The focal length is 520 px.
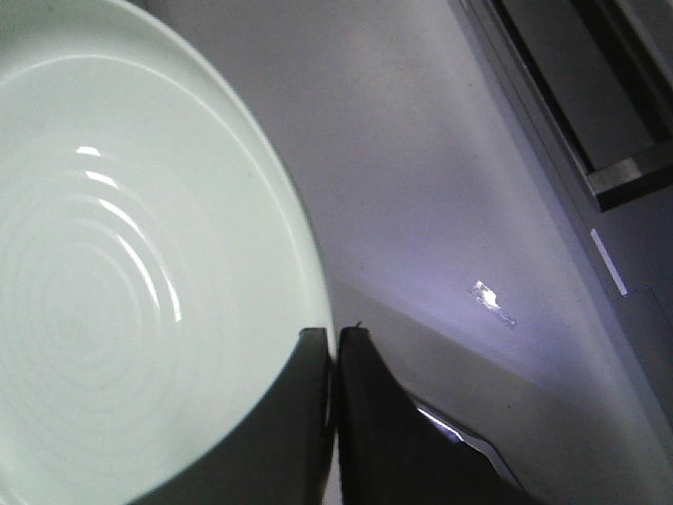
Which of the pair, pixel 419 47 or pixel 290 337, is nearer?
pixel 290 337

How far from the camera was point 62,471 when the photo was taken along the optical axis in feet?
0.566

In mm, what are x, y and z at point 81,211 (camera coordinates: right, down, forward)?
(-80, -7, 164)

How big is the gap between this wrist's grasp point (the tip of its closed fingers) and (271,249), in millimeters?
38

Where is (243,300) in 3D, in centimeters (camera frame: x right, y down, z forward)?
(-2.6, 1.8, 14.5)

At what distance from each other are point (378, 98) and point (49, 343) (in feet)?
3.430

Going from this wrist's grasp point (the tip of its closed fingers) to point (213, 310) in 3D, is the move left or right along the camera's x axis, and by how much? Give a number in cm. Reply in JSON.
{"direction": "left", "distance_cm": 3.5}

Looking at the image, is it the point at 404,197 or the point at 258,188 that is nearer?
the point at 258,188

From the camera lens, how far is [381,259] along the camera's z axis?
1123 mm

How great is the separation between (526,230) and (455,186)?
0.167m

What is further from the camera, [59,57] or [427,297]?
[427,297]

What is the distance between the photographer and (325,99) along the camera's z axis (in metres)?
1.162

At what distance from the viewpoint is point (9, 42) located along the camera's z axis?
15.6 cm

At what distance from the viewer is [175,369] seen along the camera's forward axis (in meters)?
0.155

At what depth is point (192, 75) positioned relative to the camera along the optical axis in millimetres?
142

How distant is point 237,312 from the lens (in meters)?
0.146

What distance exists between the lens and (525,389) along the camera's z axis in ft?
3.473

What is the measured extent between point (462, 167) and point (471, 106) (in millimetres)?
130

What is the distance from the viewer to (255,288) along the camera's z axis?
14.4cm

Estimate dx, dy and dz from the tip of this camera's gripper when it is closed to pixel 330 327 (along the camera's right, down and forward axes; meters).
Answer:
(-0.002, -0.006, 0.014)

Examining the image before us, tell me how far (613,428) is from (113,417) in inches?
43.57

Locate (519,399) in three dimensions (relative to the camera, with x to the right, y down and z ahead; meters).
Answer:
(0.373, 0.334, 1.061)

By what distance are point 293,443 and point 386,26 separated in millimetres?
1178

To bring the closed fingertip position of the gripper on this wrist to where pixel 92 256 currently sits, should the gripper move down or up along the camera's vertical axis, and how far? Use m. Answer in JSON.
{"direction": "up", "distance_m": 0.023}
